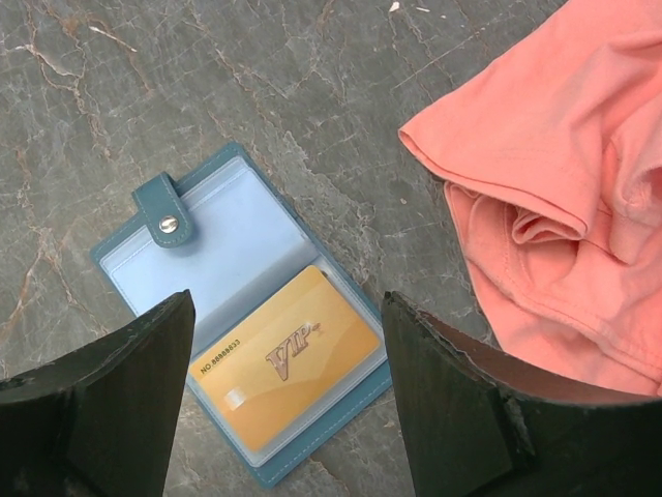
Q1. Ignoring left-right and up-down, how far ahead of the fingers along the gripper's pointing direction is the teal card holder at (215,240)? Use cm.
A1. Only counting the approach direction, the teal card holder at (215,240) is forward of the fingertip plane by 7.3 cm.

Q2. In 3D, how far are the fingertips from the salmon-pink cloth at (575,145)? Use cm.
A2. From the fingertips, the distance to the salmon-pink cloth at (575,145) comes to 16.7 cm.

Q3. Should the TCP slide left or right to align with the teal card holder at (215,240)?
A3. For alignment with the teal card holder at (215,240), the direction of travel is left.

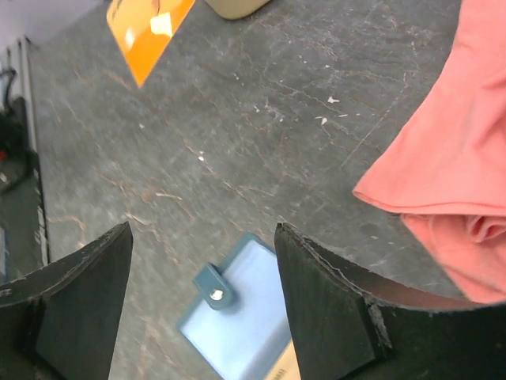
Q4. Ignoring left-right and up-down, how far ahead of the fingers along the gripper's pointing direction is the orange credit card at (144,20)? Use cm.
A4. Only counting the approach direction, the orange credit card at (144,20) is forward of the fingertip plane by 9.1 cm.

Q5. In 3D, how far are the fingertips from the salmon-pink cloth at (455,176)? Use cm.
A5. From the fingertips, the distance to the salmon-pink cloth at (455,176) comes to 18.2 cm.

Q6. Should the TCP slide left or right to align with the orange credit card at (144,20)?
A6. For alignment with the orange credit card at (144,20), the direction of travel is left.

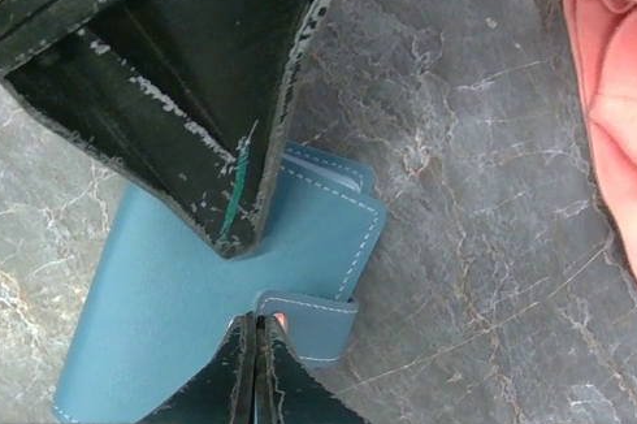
Q7. Ignoring left-right and up-down, how far ahead of the fingers along the gripper's pointing direction is the card holder at (170,293)? Use cm.
A7. Only counting the approach direction, the card holder at (170,293) is forward of the fingertip plane by 1.9 cm.

Q8. Should the TCP slide left or right to align with the card holder at (170,293)?
A8. For alignment with the card holder at (170,293), the direction of travel is left.

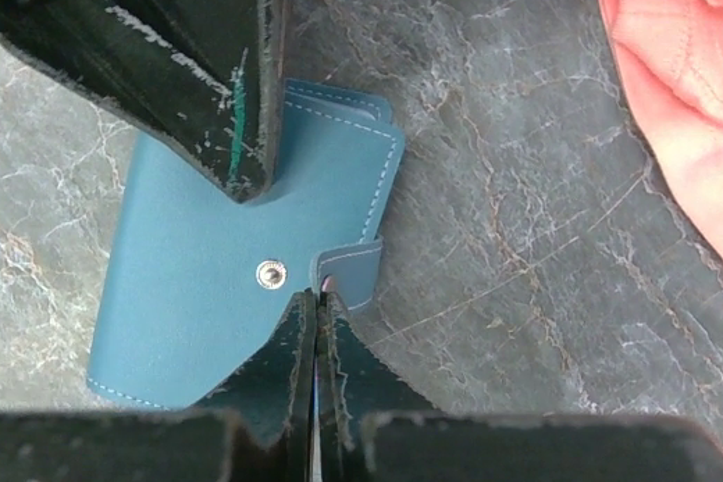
Q9. Ignoring left-right and up-down, how far ahead of the fingers along the gripper's pointing direction is the card holder at (214,259)? Use cm.
A9. Only counting the approach direction, the card holder at (214,259) is forward of the fingertip plane by 2.5 cm.

Q10. Should the TCP slide left or right to align with the card holder at (214,259)?
A10. For alignment with the card holder at (214,259), the direction of travel is left.

